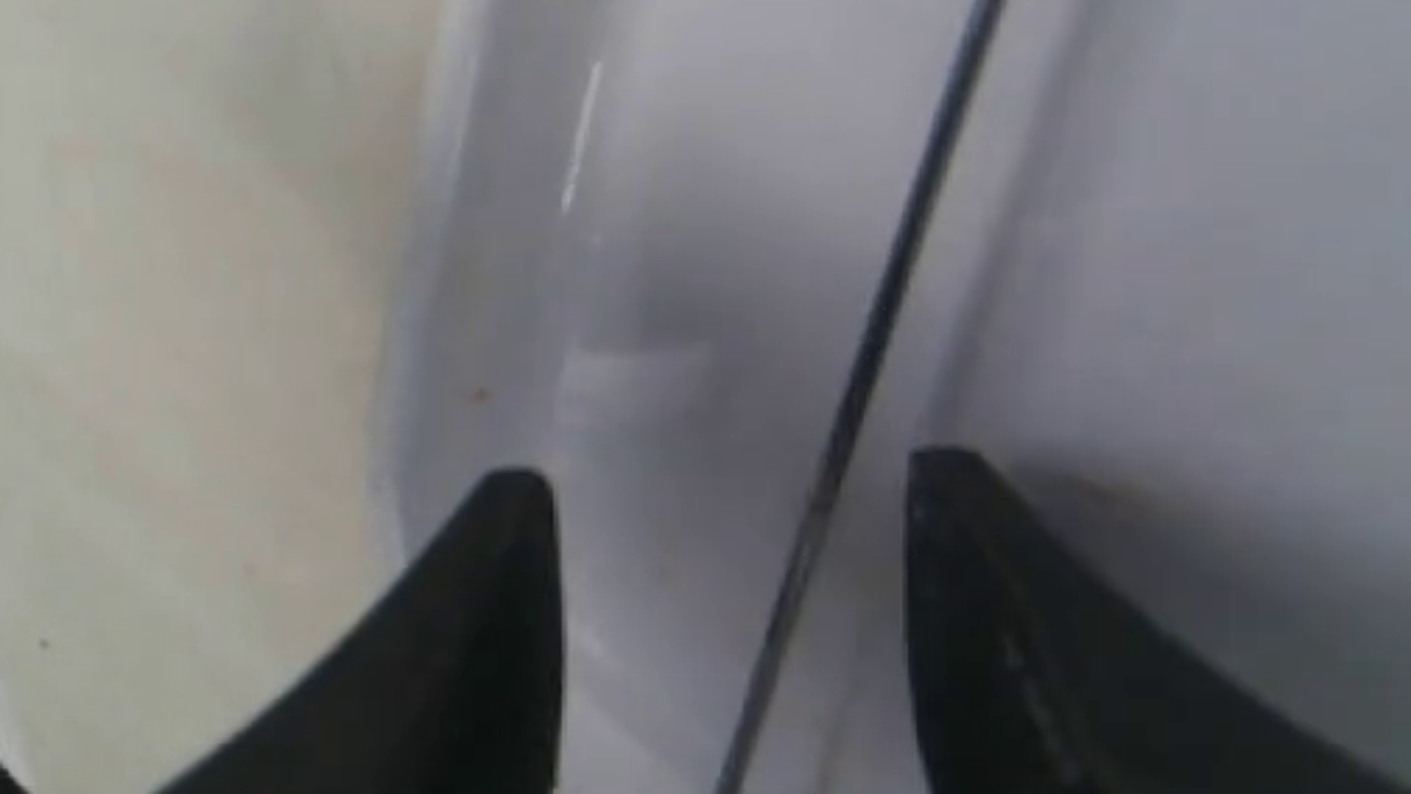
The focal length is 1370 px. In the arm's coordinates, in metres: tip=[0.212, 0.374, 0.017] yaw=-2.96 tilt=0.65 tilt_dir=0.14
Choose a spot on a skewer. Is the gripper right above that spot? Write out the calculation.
Skewer: at (892, 280)
Where the gripper would land: (876, 471)
Gap right in the image ≈ 0.001 m
Gap up in the image ≈ 0.020 m
Image right, in the arm's axes = (cos(yaw), sin(yaw)) = (cos(-2.96), sin(-2.96)) = (-0.984, -0.181)
Image up, in the arm's axes = (-sin(yaw), cos(yaw)) = (0.181, -0.984)
Move = gap right × image right + gap up × image up = 0.001 × (-0.984, -0.181) + 0.020 × (0.181, -0.984) = (0.003, -0.020) m
New position = tip + move = (0.212, 0.374) + (0.003, -0.020) = (0.215, 0.354) m
Distance to move = √(0.003² + (-0.020)²) = 0.02022 m
Lined up (within 0.02 m)? 0.02022 ≥ 0.02, so no
